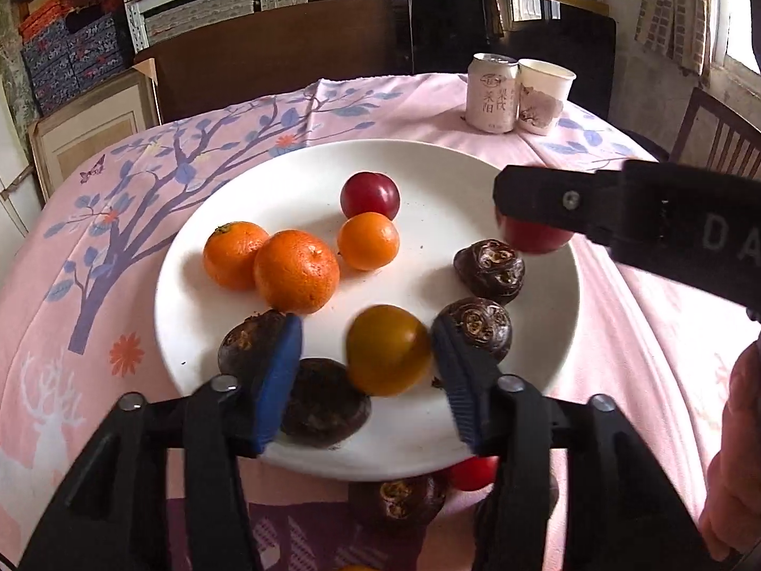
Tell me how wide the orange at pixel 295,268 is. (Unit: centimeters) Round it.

4cm, roughly.

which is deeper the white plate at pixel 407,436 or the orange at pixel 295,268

The orange is the farther one.

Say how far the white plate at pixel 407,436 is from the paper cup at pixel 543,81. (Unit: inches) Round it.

It's about 15in.

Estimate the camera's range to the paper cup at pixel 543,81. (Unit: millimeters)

Estimated at 301mm.

